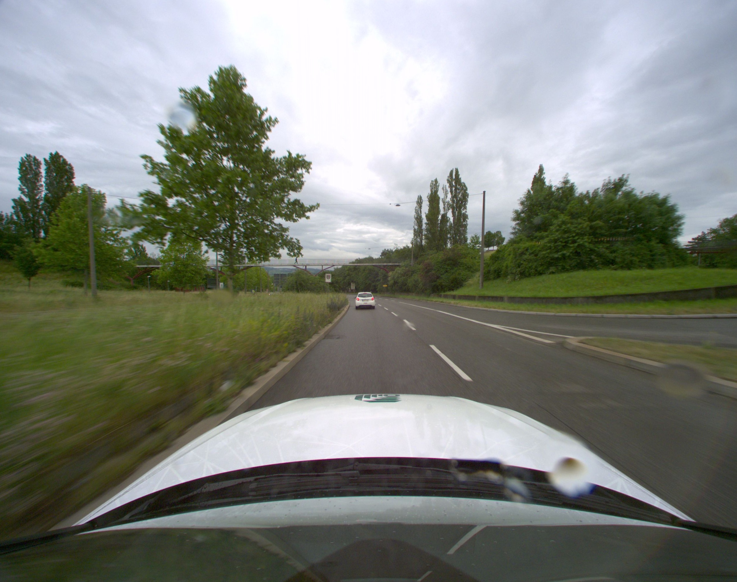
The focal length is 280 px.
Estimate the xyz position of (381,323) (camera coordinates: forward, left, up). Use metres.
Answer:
(13.18, -0.36, -1.60)

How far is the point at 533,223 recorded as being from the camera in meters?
28.5

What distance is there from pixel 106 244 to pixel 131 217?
28942 mm

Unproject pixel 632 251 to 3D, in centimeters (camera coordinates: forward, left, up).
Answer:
(2137, -2003, 293)

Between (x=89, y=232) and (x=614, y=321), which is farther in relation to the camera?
(x=89, y=232)

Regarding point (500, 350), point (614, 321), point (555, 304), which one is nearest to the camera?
point (500, 350)

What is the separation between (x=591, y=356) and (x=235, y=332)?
754cm

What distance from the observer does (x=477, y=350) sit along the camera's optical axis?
6.96 meters

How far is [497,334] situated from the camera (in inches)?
365

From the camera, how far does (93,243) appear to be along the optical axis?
87.0ft

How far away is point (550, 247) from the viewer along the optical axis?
23.4 metres

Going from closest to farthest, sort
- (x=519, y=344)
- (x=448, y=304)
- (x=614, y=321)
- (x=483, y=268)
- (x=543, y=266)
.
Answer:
(x=519, y=344), (x=614, y=321), (x=543, y=266), (x=448, y=304), (x=483, y=268)

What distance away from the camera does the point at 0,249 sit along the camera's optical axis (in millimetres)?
47985

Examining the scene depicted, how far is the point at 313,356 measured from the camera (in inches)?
263

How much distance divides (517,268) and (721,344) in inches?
778

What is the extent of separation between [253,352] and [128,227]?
810 centimetres

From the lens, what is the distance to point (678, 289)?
1408 cm

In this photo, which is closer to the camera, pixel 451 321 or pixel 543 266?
pixel 451 321

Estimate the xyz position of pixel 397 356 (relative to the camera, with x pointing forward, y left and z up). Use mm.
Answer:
(6446, -564, -1543)

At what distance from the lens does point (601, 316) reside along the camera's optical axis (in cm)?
1327

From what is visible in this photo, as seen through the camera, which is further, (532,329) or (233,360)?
(532,329)

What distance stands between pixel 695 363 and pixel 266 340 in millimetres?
7906

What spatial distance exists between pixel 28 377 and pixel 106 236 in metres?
38.9
